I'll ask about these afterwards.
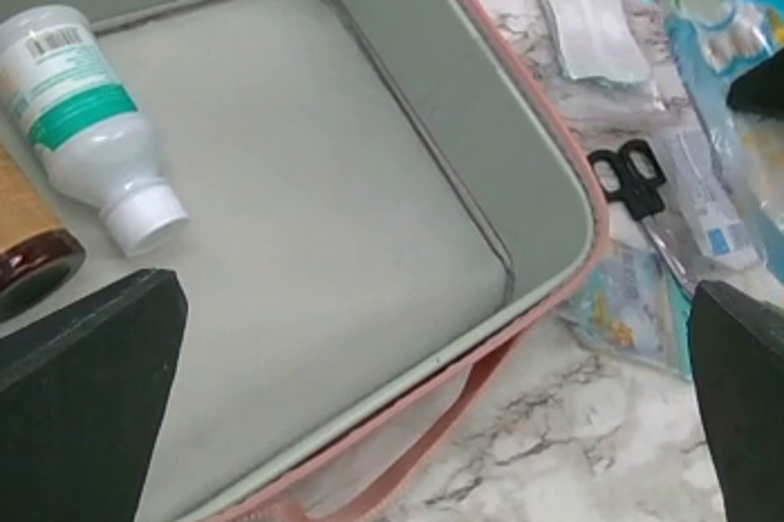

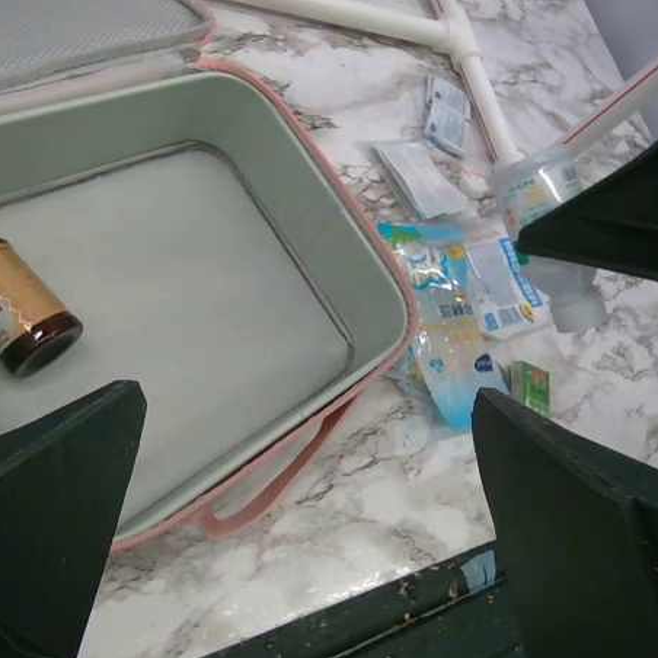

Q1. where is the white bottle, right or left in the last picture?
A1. Right.

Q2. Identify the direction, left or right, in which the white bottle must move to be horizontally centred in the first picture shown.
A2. Right.

